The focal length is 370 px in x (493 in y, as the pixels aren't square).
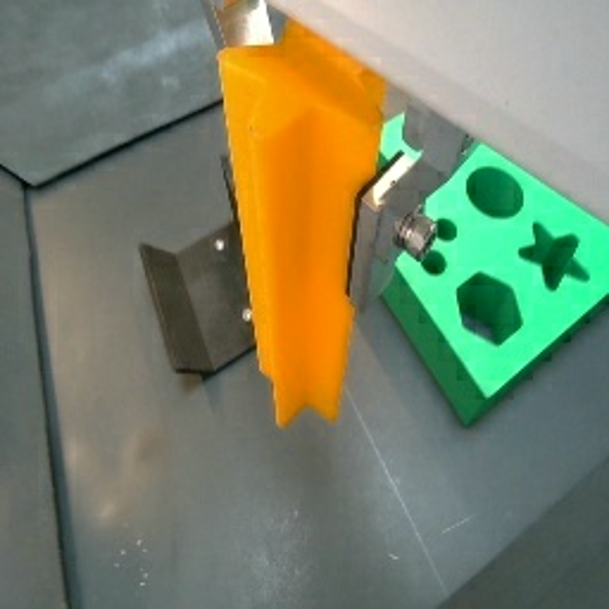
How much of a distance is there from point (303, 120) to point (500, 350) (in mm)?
240

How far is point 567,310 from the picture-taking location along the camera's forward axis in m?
0.294

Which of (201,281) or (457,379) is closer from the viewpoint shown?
(457,379)

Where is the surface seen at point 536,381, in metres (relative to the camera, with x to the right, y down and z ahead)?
(0.209, 0.051, 0.322)

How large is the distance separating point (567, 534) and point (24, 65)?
64.9 cm

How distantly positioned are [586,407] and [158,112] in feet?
1.738

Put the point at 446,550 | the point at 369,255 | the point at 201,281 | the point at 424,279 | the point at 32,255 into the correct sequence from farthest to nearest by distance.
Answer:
the point at 32,255, the point at 201,281, the point at 424,279, the point at 446,550, the point at 369,255

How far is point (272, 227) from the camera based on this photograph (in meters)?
0.130

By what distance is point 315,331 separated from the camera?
0.178 meters

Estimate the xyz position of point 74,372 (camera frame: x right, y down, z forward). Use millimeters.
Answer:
(-215, 49, 355)

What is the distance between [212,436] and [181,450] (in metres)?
0.027

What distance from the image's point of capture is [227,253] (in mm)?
394

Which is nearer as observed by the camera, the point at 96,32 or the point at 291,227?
the point at 291,227

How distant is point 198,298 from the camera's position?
1.221 feet

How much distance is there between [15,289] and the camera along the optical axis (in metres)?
0.375

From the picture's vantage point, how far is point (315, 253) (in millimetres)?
148

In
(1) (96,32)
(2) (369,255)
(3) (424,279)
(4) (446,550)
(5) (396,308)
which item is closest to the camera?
(2) (369,255)

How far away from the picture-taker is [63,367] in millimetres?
358

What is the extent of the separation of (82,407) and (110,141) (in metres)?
0.272

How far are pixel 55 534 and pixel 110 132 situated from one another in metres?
0.360

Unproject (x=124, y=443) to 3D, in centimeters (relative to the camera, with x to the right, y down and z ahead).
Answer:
(-15.1, 9.1, 32.3)

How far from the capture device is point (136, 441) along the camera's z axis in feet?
1.060

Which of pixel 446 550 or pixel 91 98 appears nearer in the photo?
pixel 446 550
